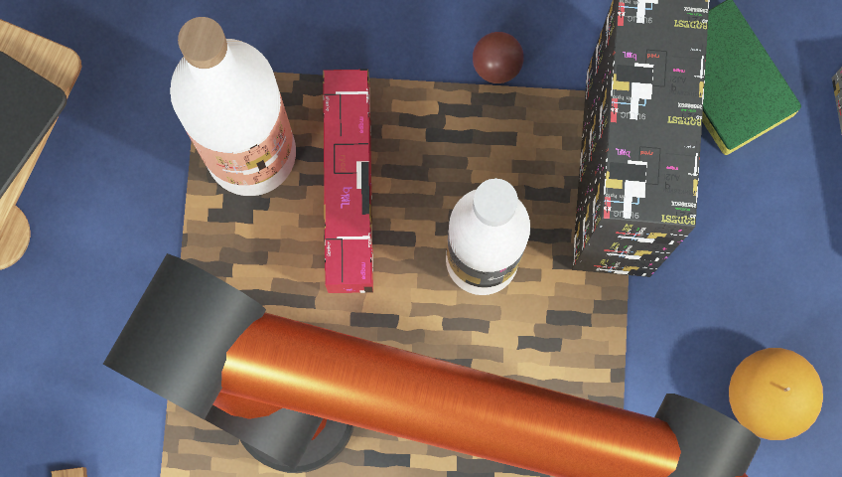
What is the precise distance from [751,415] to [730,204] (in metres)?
0.187

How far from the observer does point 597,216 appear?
1.106m

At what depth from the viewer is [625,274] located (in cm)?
128.0

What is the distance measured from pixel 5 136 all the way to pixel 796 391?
0.633 metres

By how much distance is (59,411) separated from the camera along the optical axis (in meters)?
1.263

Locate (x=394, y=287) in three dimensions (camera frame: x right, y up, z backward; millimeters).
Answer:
(-22, -40, -1280)

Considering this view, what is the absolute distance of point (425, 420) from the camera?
100.5 cm

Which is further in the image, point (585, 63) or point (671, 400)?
point (585, 63)

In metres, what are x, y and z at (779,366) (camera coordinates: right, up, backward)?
(0.278, -0.099, -1.207)

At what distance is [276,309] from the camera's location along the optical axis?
1276mm

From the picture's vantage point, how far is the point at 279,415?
3.434 ft

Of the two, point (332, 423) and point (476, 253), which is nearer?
point (476, 253)

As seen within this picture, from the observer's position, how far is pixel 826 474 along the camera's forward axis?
4.115 feet

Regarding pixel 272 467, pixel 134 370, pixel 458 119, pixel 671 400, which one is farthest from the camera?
pixel 458 119

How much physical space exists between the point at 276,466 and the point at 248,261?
0.174 m

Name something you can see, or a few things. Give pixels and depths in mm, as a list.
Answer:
- bottle [231, 109]: 1086 mm

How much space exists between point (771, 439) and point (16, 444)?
23.78 inches

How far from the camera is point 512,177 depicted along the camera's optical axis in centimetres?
129.7
